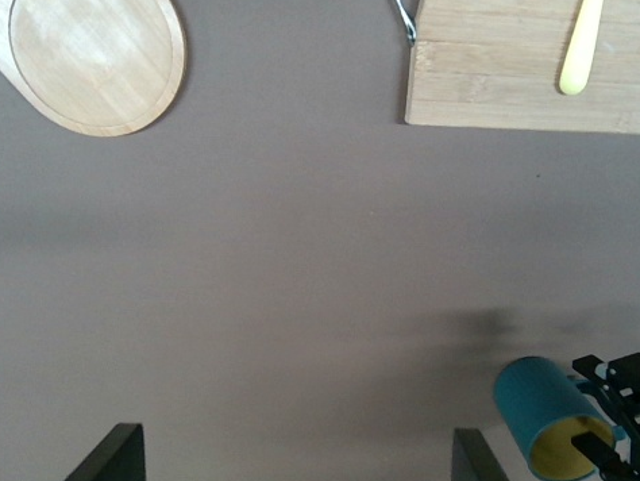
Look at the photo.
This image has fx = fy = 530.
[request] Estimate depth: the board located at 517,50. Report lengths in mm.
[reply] The depth is 414 millimeters.
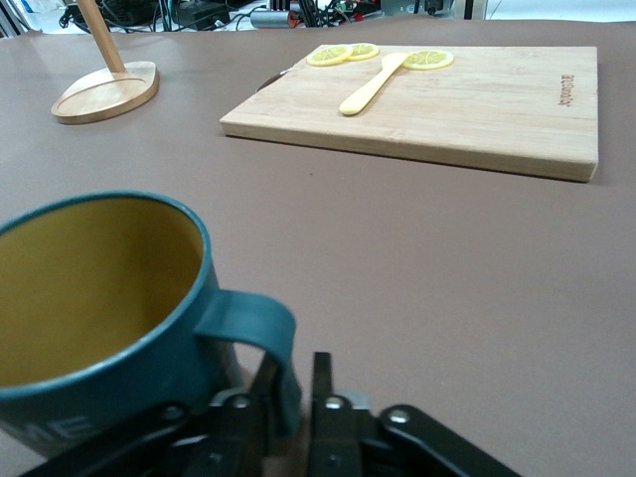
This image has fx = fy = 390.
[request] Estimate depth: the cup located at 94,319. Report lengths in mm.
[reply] The depth is 156 millimeters.
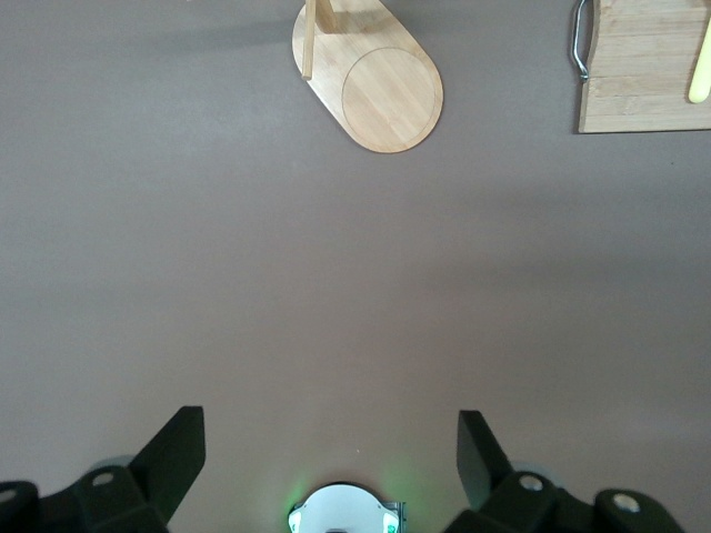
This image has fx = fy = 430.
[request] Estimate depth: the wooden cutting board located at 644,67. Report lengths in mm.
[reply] The depth is 521 millimeters.
